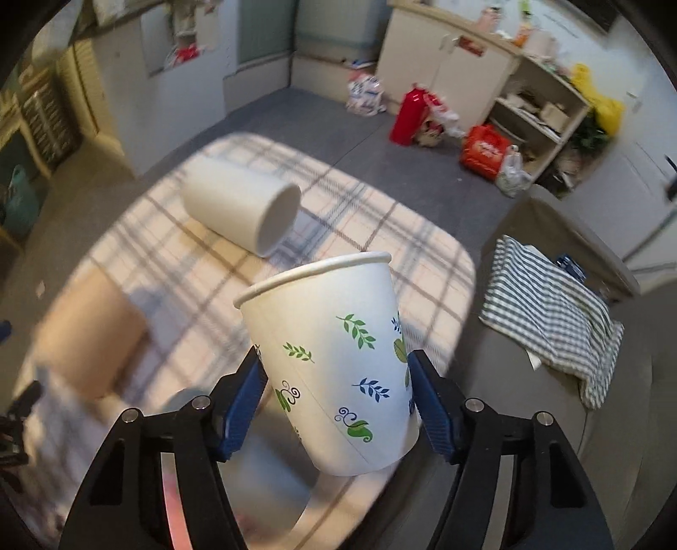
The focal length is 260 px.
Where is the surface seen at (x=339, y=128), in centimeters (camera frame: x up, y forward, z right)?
(84.2, 123.0, 0.8)

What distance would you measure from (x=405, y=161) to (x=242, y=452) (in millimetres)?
1338

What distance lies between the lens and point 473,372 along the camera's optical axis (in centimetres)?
43.7

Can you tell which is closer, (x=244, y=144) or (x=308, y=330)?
(x=308, y=330)

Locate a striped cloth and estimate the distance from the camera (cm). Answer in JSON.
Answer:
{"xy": [550, 322], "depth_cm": 46.2}

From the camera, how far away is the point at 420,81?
1110 millimetres

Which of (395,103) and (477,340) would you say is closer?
(477,340)

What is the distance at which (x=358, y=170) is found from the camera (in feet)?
3.59

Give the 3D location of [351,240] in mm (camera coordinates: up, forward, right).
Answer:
(44, 260, 13)

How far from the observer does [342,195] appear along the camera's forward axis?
0.29 meters

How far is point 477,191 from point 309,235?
1299 mm

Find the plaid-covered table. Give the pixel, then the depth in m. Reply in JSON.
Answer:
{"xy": [372, 237], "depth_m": 0.266}

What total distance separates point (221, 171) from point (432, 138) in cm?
137.5

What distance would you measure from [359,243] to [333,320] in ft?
0.61

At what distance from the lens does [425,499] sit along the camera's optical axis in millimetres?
317

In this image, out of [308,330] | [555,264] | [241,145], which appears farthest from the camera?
[555,264]

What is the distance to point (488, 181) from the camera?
4.104 ft

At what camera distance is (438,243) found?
0.908 feet

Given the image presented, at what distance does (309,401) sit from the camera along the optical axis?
0.09 meters
